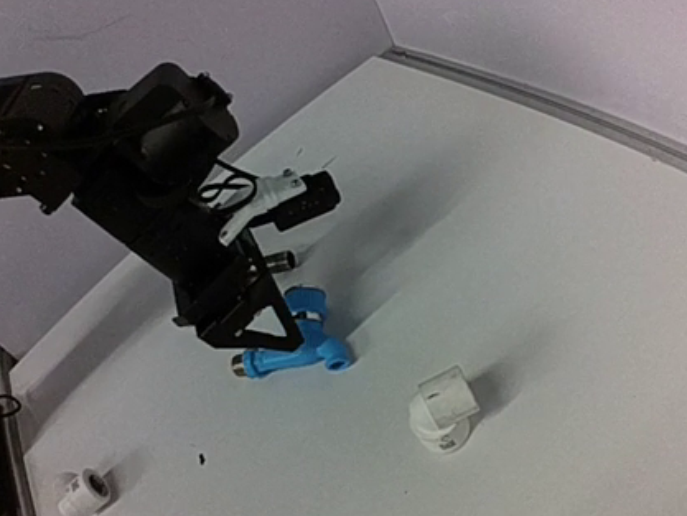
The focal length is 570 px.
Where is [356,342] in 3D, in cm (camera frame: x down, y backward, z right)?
(7.2, -48.4, 1.1)

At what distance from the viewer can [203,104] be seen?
34.4cm

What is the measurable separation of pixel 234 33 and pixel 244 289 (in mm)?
454

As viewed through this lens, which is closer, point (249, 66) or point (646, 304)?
point (646, 304)

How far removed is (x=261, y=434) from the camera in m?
0.462

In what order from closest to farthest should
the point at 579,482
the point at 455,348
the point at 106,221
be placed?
the point at 579,482
the point at 106,221
the point at 455,348

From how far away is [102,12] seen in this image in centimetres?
61.0

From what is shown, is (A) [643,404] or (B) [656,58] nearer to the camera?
(A) [643,404]

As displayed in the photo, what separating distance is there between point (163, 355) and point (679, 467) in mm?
494

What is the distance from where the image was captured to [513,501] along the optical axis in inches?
13.35

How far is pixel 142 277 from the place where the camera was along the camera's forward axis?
2.278 ft

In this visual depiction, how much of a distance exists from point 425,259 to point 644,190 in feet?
0.692

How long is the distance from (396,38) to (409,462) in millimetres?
652

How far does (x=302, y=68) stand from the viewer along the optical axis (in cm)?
78.7

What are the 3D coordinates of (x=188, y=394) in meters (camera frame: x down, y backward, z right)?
(0.131, -0.528, -0.152)

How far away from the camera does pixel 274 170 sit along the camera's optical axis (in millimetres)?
713

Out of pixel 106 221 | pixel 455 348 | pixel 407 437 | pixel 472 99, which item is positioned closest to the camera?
pixel 106 221

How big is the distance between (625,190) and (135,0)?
591 mm

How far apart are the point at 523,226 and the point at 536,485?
0.235 meters

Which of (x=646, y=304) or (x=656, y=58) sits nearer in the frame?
(x=646, y=304)

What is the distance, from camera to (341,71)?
2.698ft

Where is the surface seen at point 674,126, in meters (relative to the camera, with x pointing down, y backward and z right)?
(-0.135, -0.481, 0.320)

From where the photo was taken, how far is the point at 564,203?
0.486 meters
